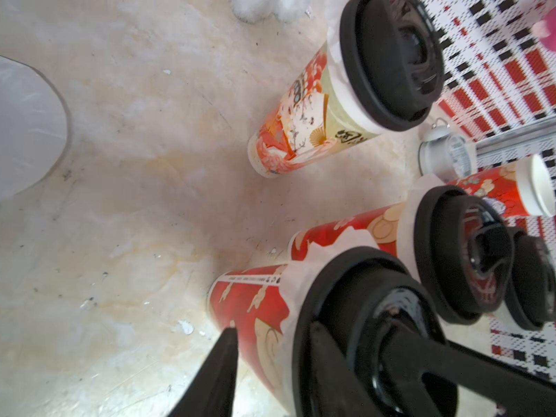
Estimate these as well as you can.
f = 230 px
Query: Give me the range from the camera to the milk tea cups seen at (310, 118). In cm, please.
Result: 18.2
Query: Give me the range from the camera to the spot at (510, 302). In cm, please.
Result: 20.9
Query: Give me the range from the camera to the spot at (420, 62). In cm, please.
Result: 15.1
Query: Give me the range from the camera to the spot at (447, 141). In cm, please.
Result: 48.5
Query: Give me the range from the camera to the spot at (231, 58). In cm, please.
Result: 29.6
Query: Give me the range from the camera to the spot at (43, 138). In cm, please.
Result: 18.2
